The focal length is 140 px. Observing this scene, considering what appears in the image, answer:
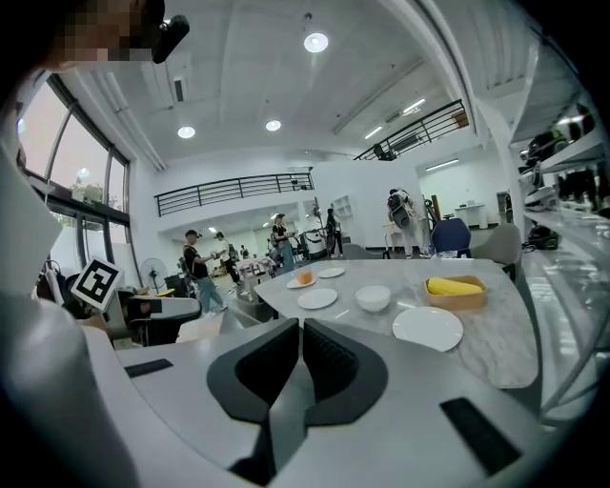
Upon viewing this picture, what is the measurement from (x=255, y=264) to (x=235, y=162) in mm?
4461

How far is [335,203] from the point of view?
4650mm

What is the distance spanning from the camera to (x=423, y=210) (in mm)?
2618

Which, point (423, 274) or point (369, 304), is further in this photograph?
point (423, 274)

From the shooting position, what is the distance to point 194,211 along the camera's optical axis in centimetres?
394.4

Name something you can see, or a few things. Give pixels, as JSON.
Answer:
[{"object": "table", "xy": [358, 333]}]

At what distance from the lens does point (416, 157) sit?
3151mm

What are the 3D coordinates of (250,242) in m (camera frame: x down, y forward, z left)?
(-0.303, 5.908, 2.208)

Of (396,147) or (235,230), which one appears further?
(235,230)

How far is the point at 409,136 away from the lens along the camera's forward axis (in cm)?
324.0

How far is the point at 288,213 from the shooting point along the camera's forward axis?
586.8cm

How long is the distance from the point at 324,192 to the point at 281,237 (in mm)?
2839

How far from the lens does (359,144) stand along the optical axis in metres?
6.489

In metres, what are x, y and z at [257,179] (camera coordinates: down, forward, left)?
(-2.624, 4.921, 1.650)

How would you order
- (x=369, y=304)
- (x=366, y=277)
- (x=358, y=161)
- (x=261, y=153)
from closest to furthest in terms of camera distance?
(x=369, y=304) < (x=366, y=277) < (x=358, y=161) < (x=261, y=153)

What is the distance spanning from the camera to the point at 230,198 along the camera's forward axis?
4469 millimetres

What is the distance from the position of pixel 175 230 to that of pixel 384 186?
21.413 feet

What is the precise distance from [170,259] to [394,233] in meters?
6.787
